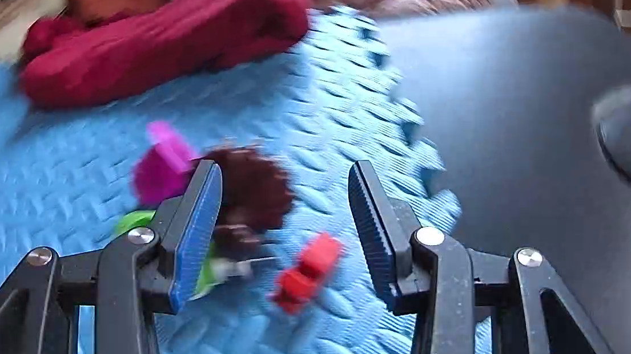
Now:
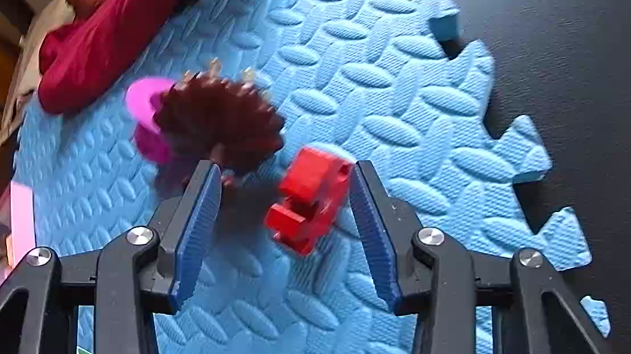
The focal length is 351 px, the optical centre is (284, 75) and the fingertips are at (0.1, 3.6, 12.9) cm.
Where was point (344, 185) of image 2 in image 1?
[330, 267]
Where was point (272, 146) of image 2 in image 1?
[275, 221]
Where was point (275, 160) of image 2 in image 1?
[272, 236]
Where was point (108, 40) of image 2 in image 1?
[122, 64]
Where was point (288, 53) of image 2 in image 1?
[297, 154]
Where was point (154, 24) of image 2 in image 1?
[171, 73]
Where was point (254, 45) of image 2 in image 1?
[267, 136]
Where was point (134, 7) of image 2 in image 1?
[166, 48]
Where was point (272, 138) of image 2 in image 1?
[278, 213]
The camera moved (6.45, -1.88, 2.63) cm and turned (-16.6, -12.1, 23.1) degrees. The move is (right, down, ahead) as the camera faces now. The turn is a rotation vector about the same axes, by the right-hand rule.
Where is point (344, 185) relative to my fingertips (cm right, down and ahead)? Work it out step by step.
Match in image 1: (330, 267)
Lens distortion: too large to triangulate
Depth by eye ~ 14.5 cm
Right of the camera ~ 2.6 cm
Down from the camera ~ 4.8 cm
From the fingertips = (right, down, depth) - fingertips = (2.6, 4.8, 14.5) - (0.1, 3.6, 12.9) = (2.5, 1.2, 1.6) cm
Between the fingers? maybe
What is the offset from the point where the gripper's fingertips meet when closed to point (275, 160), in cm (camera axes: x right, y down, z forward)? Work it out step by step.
Match in image 1: (272, 236)
Lens distortion: small
With the camera's turn undone = (272, 236) rotated by (16.6, 12.1, -23.1) degrees = (385, 108)
Shift in x = 385 - 275 = 110 px
Pixels from centre = 385 - 284 = 101 px
Depth = (focal length * move right - pixels from centre * move ahead) / shift = (351 * 6.45 - 101 * 2.63) / 110 = (2263.95 - 265.63) / 110 = 1998.32 / 110 = 18.2 cm
Right of the camera = (x - centre x) * depth / focal length = (275 - 284) * 18.2 / 351 = -0.5 cm
Down from the camera = (y - centre y) * depth / focal length = (160 - 75) * 18.2 / 351 = 4.4 cm
From the fingertips = (right, down, depth) - fingertips = (-0.5, 4.4, 18.2) - (0.1, 3.6, 12.9) = (-0.6, 0.8, 5.3) cm
Between the fingers? no
